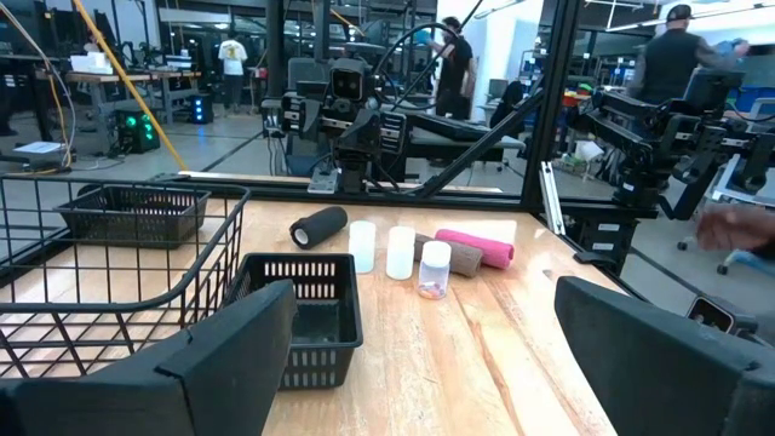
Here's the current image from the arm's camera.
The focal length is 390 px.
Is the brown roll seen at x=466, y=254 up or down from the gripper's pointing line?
You'd move down.
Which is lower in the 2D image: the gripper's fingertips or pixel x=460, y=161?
The gripper's fingertips are lower in the 2D image.
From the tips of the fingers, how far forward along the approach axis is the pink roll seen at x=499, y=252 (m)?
It's 0.387 meters.
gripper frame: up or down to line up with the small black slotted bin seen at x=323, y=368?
You'd move down.
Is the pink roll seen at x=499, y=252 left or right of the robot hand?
Right, I think.
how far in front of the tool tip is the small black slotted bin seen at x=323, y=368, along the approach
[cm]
14.5 centimeters from the fingertips.
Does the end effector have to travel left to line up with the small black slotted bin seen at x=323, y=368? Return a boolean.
True
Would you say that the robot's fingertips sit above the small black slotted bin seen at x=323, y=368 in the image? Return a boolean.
True.
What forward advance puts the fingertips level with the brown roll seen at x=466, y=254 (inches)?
14.5 inches forward.
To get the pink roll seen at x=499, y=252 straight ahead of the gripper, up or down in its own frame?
It's down in the gripper's frame.
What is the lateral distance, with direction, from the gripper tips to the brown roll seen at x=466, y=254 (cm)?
About 8.7 centimeters right, I think.
